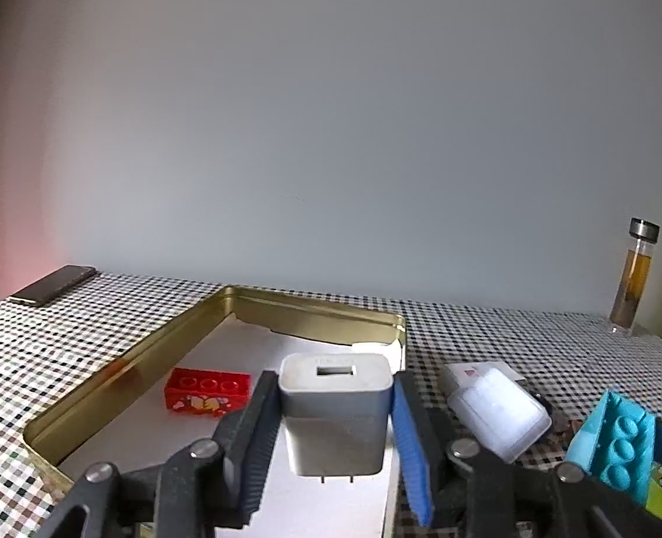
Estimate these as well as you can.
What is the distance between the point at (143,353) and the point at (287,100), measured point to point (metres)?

0.399 m.

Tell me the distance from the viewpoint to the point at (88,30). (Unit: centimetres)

42.5 cm.

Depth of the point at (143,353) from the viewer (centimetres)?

23.9 cm.

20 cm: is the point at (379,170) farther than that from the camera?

Yes.

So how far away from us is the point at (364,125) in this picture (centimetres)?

49.1 cm.

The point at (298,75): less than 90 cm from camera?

Yes.

